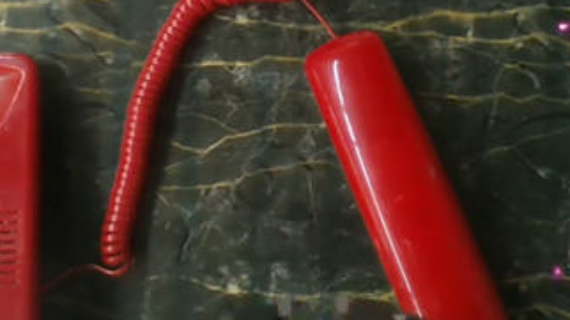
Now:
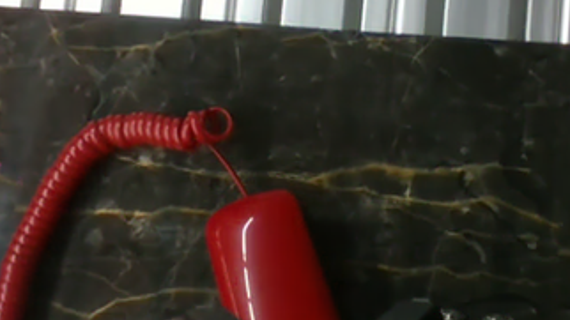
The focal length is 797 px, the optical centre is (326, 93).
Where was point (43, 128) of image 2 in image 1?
out of view
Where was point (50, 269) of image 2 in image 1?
[166, 115]
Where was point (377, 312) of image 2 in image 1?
[450, 133]
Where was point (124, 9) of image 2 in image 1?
out of view
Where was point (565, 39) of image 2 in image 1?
out of view
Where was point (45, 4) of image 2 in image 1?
out of view
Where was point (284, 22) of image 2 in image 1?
out of view
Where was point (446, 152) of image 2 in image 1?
out of view
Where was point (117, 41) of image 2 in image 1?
out of view
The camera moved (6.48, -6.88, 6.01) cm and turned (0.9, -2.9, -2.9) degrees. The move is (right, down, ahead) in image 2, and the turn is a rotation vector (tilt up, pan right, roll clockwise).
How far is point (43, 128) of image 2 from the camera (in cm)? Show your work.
Same point in image 1: out of view, so can't triangulate
Depth by eye ≈ 38.6 cm
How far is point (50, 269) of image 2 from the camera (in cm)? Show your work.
Same point in image 1: (166, 115)
Lens distortion: small
Corrected for the turn = (166, 115) rotated by (-0.9, 2.9, 2.9) degrees = (206, 120)
Disparity in x = 206 - 50 = 156 px
Pixels from centre = 206 - 326 = -120 px
Depth = (focal length · move right - pixels from centre · move ahead) / disparity = (797 · 6.48 - (-120) · 6.01) / 156 = (5164.56 - (-721.2)) / 156 = 5885.76 / 156 = 37.7 cm
